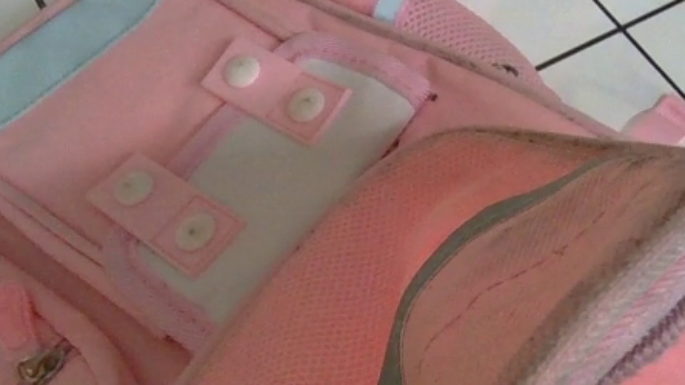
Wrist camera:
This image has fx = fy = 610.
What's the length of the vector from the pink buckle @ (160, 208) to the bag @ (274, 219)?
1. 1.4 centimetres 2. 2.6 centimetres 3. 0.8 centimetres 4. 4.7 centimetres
4
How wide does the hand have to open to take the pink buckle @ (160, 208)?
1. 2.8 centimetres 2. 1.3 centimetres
1
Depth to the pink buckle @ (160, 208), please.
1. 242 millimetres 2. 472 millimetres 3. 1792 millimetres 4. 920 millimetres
1
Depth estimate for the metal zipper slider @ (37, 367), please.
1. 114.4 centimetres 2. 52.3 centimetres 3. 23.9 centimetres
3
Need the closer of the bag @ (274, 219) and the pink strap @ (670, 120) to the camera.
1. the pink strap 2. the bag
2
